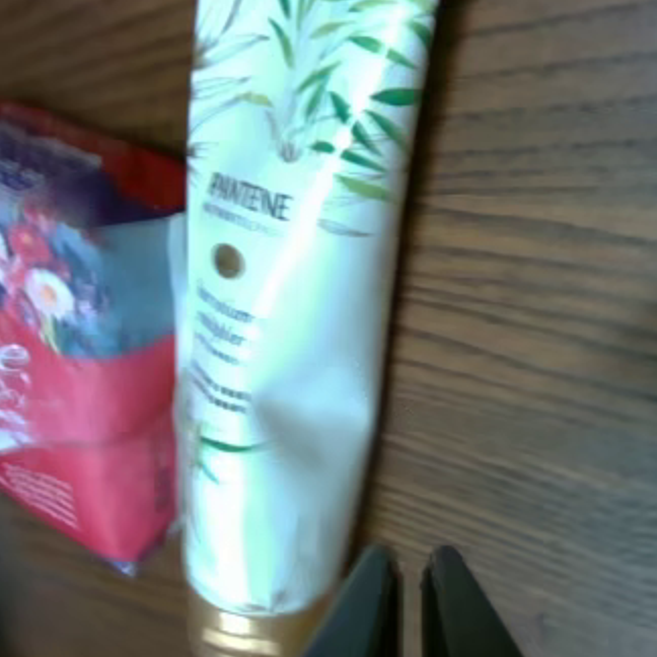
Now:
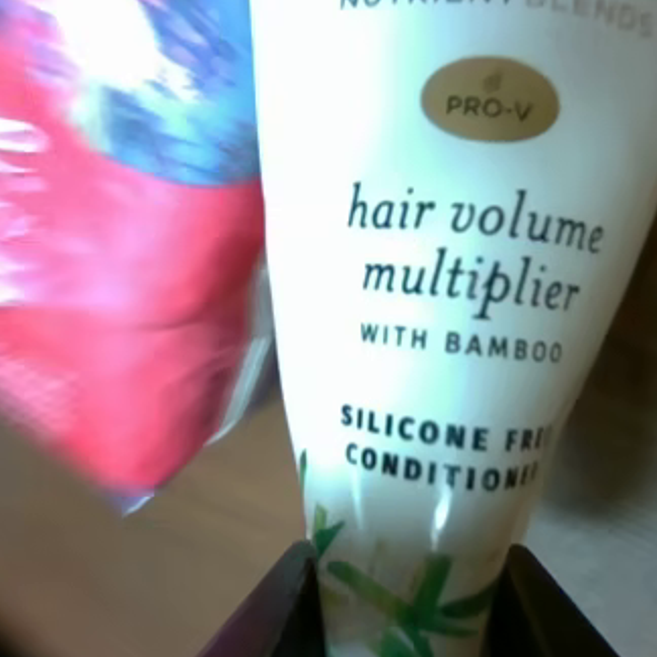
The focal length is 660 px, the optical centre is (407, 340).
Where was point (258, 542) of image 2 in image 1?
hidden
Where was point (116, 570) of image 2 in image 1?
out of view
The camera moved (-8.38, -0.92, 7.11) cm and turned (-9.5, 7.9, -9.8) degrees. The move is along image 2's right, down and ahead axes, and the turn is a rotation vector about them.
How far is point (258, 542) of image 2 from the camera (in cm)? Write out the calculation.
Same point in image 1: hidden, so can't triangulate
Depth ~ 20.5 cm
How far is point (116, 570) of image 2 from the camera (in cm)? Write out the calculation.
Same point in image 1: out of view, so can't triangulate
Depth ~ 25.4 cm
